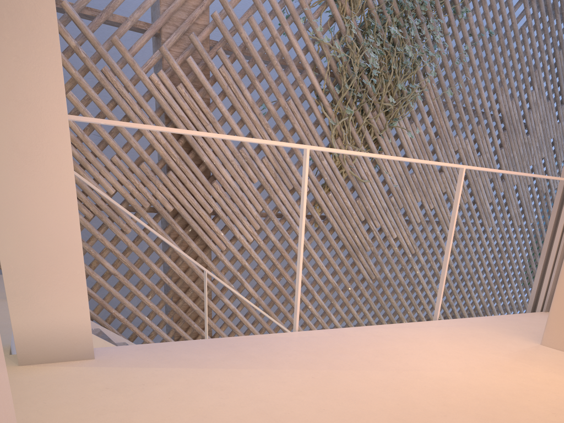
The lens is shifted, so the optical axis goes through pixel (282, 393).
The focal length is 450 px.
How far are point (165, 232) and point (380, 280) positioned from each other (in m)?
1.61

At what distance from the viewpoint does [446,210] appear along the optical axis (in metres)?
3.45

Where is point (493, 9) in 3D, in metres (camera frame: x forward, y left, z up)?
(3.05, -1.42, 2.59)

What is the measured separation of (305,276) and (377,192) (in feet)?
2.43

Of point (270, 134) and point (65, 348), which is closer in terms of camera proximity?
point (65, 348)

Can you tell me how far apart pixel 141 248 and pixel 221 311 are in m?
1.48

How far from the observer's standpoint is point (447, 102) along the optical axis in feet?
10.2

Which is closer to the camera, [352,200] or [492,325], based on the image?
[492,325]

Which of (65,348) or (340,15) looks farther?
(340,15)

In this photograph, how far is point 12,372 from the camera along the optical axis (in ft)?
2.99

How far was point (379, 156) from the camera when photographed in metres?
1.26

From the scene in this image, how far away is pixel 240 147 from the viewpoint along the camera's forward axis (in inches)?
96.1

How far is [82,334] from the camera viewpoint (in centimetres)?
98

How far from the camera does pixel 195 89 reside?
7.49 ft

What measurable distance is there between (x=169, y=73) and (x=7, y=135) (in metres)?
1.73

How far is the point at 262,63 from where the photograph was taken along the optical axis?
2329 mm

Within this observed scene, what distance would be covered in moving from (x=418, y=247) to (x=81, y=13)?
2524 millimetres

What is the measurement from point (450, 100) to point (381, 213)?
35.6 inches

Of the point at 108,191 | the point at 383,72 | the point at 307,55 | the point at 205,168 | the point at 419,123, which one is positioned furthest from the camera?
the point at 307,55

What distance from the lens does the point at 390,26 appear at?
2.53 m

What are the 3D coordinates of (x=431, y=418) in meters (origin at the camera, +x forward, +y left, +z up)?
(0.81, -0.27, -0.04)

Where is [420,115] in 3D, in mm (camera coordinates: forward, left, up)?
(4515, -1380, 2768)

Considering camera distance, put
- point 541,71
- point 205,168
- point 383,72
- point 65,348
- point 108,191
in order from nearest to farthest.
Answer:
1. point 65,348
2. point 108,191
3. point 205,168
4. point 383,72
5. point 541,71
